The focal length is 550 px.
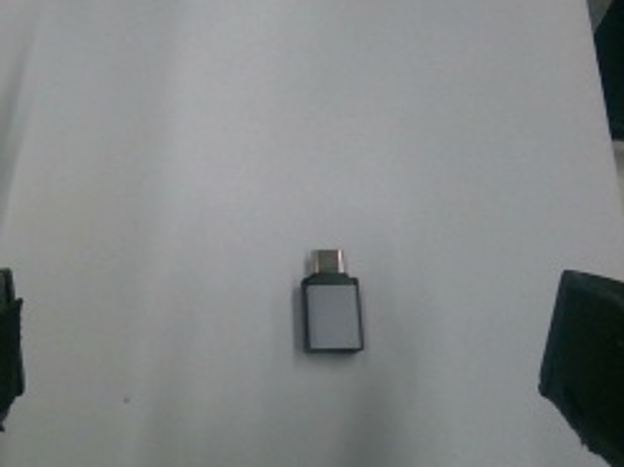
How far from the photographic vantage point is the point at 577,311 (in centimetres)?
8.8

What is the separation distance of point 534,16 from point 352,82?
64 mm

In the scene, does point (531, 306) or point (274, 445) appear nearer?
point (274, 445)

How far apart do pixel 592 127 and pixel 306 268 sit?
0.096 meters

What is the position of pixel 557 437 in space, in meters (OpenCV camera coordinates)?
(0.059, 0.050, 0.142)

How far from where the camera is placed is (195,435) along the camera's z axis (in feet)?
0.426

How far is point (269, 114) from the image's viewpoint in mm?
163

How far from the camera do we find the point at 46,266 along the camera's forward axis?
0.457 ft

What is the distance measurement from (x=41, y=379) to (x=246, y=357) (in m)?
0.052

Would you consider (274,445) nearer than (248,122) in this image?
Yes

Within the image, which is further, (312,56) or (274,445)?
(312,56)

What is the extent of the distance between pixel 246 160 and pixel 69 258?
0.056 meters

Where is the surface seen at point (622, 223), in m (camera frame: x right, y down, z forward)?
(0.085, -0.003, 0.165)

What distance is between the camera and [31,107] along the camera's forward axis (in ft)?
0.509

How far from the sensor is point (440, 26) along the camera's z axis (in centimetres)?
18.2

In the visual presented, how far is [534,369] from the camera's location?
147 millimetres

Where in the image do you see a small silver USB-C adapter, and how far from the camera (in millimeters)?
[332, 309], 139 millimeters

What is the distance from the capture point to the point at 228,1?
0.578 feet
